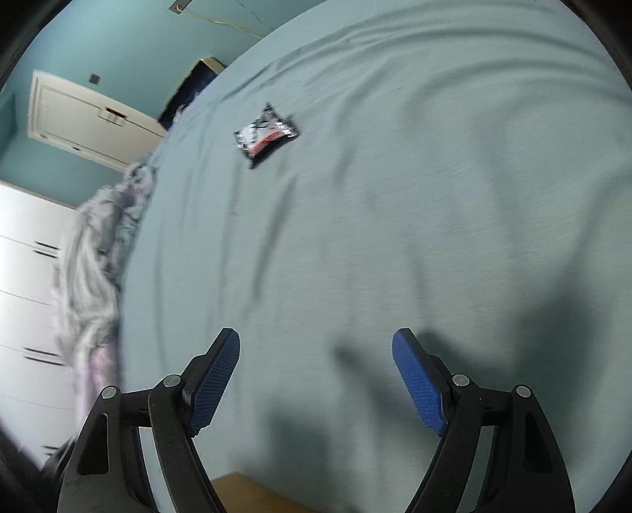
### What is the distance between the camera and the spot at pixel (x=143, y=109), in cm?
128.5cm

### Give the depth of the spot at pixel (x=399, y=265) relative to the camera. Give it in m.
0.072m

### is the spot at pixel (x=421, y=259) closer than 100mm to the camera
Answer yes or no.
Yes

